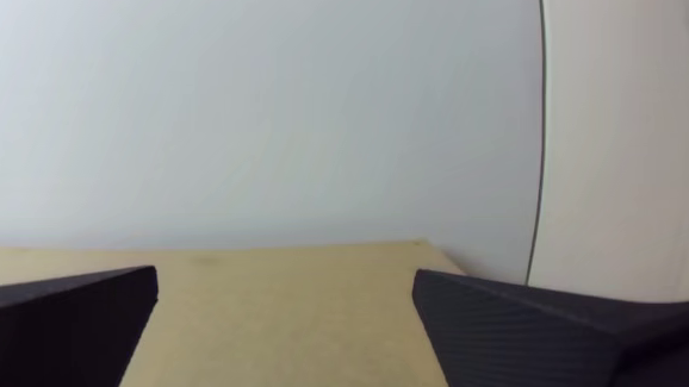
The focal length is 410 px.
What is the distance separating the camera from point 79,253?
19.39 inches

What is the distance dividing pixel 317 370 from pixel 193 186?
1.163 feet

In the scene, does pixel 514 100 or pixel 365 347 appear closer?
pixel 365 347

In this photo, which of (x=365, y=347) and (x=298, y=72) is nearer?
(x=365, y=347)

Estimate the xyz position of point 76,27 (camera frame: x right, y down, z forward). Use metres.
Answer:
(-0.379, -0.240, 0.462)

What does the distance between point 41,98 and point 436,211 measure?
646mm

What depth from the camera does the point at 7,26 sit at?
42.6 centimetres

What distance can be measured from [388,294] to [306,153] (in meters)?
0.249

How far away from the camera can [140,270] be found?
90 millimetres

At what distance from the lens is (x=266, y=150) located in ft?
1.875

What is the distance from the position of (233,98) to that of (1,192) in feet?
1.353

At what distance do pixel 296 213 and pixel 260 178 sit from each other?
0.247 feet

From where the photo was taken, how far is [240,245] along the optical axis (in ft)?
1.944

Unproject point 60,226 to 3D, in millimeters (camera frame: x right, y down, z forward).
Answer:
(-433, 57, 519)

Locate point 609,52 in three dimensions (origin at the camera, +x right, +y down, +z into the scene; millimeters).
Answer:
(563, -277, 685)

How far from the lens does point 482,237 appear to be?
694 millimetres

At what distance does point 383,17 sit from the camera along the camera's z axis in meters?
0.570

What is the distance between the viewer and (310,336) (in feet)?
1.161

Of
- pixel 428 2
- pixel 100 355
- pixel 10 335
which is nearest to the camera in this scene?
pixel 10 335

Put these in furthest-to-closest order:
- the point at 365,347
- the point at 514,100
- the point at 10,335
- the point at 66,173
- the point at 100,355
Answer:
1. the point at 514,100
2. the point at 66,173
3. the point at 365,347
4. the point at 100,355
5. the point at 10,335

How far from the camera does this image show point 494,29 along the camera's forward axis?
24.29 inches

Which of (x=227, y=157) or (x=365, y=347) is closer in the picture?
(x=365, y=347)

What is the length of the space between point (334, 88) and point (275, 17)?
13.3cm
